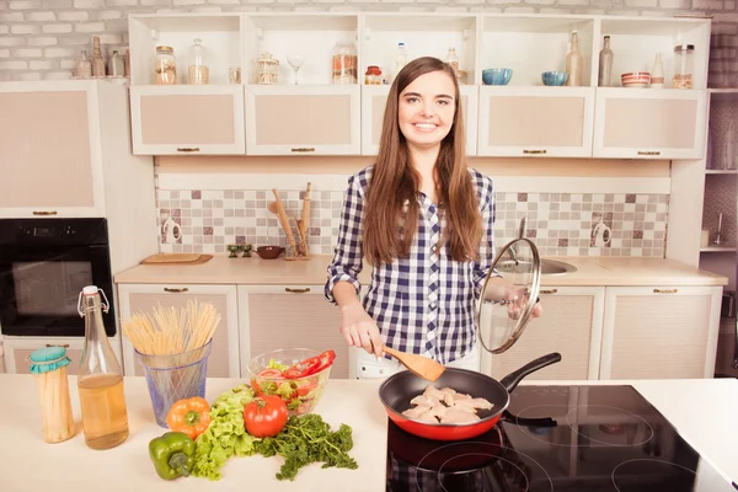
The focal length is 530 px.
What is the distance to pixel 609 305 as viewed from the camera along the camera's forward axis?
2.64m

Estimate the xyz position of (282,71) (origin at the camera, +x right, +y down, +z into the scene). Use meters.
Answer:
(-0.50, -1.01, 3.05)

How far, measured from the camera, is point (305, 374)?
1.17 metres

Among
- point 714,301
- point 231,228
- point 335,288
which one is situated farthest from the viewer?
point 231,228

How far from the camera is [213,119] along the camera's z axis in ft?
9.12

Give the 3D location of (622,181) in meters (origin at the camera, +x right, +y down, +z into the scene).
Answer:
(1.51, -0.38, 3.13)

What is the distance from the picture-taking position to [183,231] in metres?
3.20

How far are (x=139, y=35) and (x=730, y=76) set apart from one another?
10.7 ft

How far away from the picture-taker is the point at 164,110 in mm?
2789

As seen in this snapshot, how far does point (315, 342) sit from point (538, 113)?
1.66 metres

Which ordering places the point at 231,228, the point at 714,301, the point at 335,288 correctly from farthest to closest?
the point at 231,228 → the point at 714,301 → the point at 335,288

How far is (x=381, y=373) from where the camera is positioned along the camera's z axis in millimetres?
1554

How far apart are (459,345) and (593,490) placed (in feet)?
2.31

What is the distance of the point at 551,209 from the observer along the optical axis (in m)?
3.15

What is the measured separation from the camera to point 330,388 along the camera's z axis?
4.44ft

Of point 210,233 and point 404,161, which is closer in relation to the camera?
point 404,161

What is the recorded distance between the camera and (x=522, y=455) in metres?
1.03

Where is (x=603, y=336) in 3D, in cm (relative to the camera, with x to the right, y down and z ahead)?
(119, 46, 267)

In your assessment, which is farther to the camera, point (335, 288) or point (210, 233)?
point (210, 233)

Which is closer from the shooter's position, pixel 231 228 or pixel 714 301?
pixel 714 301

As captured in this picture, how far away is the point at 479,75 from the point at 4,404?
2.43m

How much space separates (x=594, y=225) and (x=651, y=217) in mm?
339

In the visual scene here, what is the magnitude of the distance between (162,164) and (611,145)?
2.55m
